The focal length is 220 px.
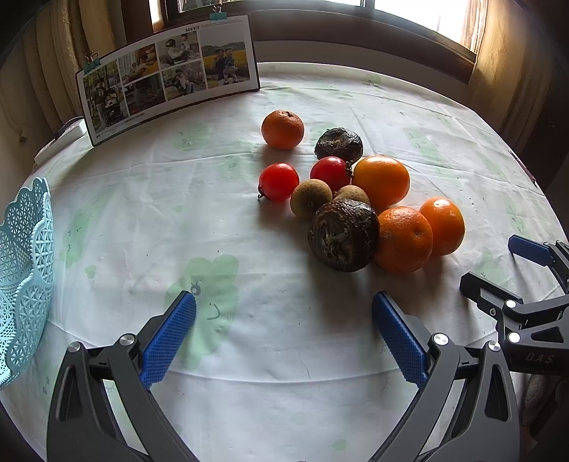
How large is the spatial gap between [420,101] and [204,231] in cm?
45.6

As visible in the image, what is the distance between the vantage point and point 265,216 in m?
0.147

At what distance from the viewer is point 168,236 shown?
0.137 m

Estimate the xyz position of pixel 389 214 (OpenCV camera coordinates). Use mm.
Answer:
(59, -10, 110)

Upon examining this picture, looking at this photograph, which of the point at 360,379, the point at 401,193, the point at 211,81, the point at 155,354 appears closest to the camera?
the point at 155,354

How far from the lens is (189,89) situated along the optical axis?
257 millimetres

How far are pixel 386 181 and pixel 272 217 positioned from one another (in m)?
0.081

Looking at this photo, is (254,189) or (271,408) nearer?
(271,408)

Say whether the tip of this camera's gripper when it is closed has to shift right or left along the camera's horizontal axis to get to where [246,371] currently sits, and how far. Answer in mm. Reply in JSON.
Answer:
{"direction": "left", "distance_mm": 18}

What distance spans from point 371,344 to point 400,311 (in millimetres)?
28

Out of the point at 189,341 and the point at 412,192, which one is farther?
the point at 412,192

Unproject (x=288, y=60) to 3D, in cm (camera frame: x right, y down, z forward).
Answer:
(2.0, -53.4, 52.3)

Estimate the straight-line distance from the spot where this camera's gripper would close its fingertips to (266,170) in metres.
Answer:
0.079

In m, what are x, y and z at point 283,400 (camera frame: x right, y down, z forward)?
(0.001, 0.082, 0.084)

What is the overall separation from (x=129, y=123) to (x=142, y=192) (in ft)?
0.633

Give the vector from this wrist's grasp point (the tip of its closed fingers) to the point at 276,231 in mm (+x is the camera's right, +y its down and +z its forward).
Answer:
(-4, -36, 9)

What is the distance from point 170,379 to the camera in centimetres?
8.6

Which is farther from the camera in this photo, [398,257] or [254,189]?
[254,189]

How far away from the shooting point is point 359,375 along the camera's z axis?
90 mm

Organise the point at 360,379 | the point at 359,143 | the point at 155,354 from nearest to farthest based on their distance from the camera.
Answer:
the point at 155,354, the point at 360,379, the point at 359,143

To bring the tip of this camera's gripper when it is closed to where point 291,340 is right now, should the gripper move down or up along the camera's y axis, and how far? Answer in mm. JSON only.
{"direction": "down", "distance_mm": 20}

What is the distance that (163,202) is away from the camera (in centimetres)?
15.7

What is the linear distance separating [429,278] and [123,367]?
0.166 m

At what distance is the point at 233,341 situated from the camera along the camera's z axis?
10.1 cm

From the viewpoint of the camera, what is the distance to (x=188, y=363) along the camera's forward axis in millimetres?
92

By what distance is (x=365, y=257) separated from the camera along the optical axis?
0.339 ft

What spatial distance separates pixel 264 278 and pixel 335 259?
41 mm
